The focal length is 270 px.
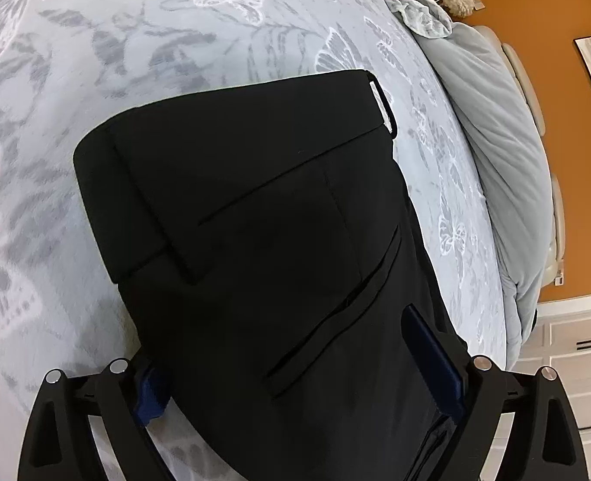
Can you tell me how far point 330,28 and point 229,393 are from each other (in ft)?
1.041

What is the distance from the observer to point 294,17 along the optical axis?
176 mm

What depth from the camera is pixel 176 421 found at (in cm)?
8.7

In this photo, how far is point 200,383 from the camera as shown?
3.58 inches

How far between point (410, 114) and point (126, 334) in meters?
0.384

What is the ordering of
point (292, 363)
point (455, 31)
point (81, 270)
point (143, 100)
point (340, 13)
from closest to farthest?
1. point (81, 270)
2. point (143, 100)
3. point (292, 363)
4. point (340, 13)
5. point (455, 31)

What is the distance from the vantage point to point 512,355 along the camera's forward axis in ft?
2.990

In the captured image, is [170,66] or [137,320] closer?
[137,320]

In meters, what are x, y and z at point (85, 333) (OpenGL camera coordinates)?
(-0.077, -0.034, -0.072)

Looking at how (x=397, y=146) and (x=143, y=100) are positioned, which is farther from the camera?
(x=397, y=146)

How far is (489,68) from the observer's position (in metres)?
0.491

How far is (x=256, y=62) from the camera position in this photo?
0.141m

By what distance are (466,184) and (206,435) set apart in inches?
25.44

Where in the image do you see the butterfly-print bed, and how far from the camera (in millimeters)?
(138, 45), 91 millimeters

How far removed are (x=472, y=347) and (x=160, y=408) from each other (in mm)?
515

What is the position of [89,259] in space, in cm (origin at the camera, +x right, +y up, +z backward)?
(-7.6, -0.7, -7.8)

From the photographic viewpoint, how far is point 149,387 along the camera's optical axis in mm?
68

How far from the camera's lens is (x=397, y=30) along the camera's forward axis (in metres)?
0.428
